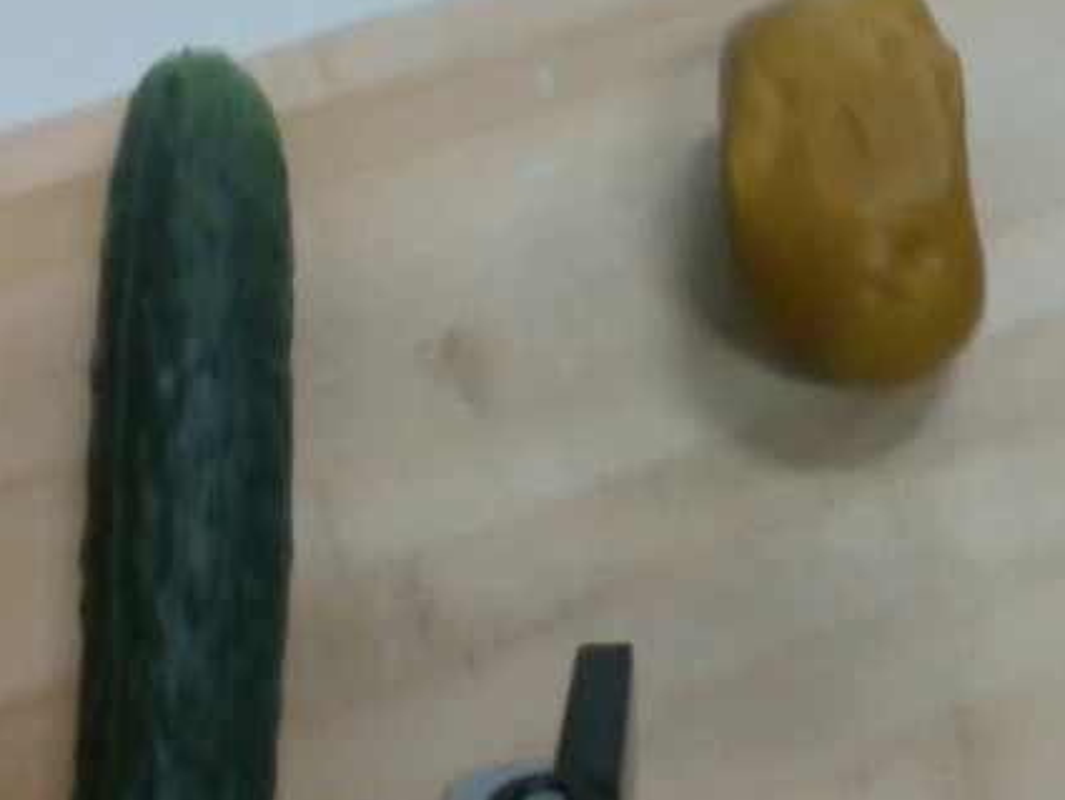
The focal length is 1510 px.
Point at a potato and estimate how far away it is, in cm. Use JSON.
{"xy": [853, 179], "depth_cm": 30.8}
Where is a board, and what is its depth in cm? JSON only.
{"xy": [665, 470], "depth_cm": 33.1}
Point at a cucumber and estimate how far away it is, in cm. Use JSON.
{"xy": [186, 542], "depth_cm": 28.4}
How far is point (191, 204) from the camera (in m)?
0.319
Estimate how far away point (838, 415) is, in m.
0.337
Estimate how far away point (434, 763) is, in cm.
30.2
